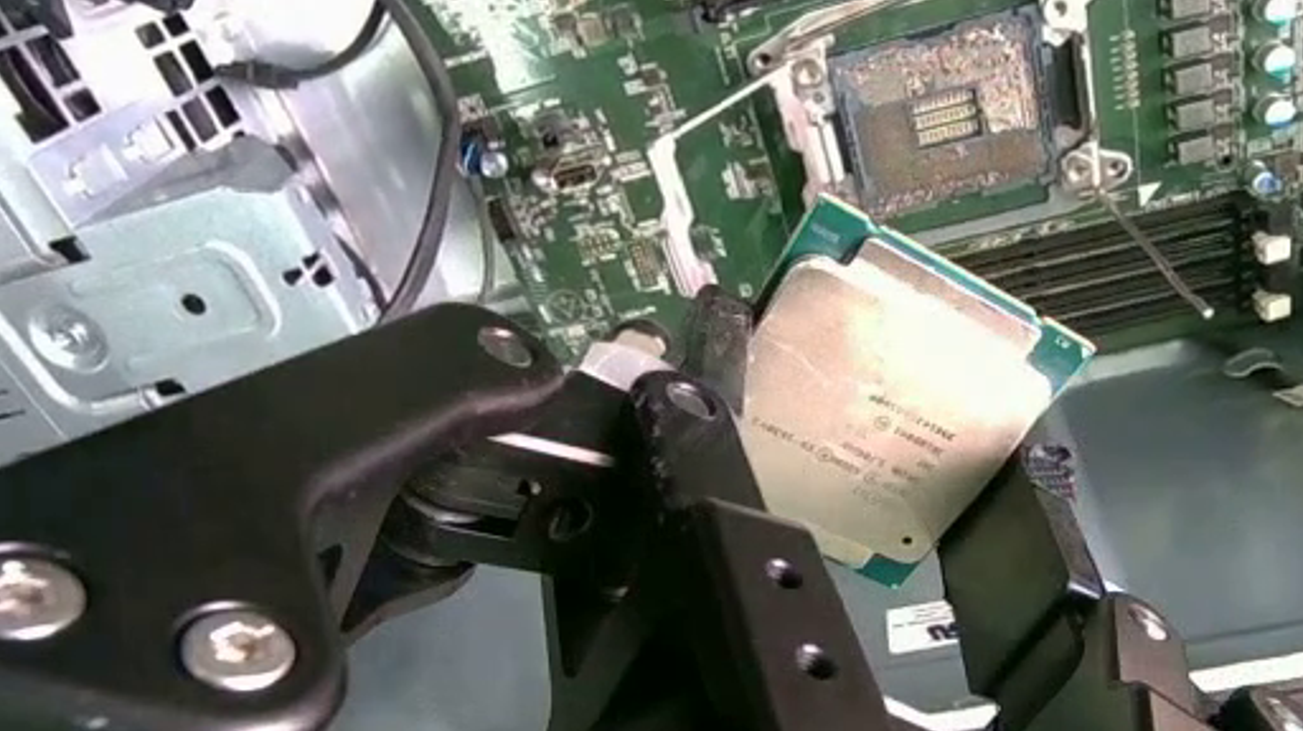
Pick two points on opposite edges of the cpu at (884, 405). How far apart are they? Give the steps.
Real span ≈ 4.2 cm
Edge pixels: (752, 331), (998, 469)
Span in pixels = √((998 - 752)² + (469 - 331)²) = 282 px
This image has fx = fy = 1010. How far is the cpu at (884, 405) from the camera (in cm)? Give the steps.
Depth = focal length · real span / span in pixels = 1010 · 4.2 / 282 = 15.0 cm
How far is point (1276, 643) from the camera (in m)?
0.23
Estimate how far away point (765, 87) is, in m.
0.29
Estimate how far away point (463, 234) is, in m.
0.33
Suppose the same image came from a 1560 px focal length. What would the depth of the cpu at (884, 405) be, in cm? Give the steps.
Depth = focal length · real span / span in pixels = 1560 · 4.2 / 282 = 23.2 cm
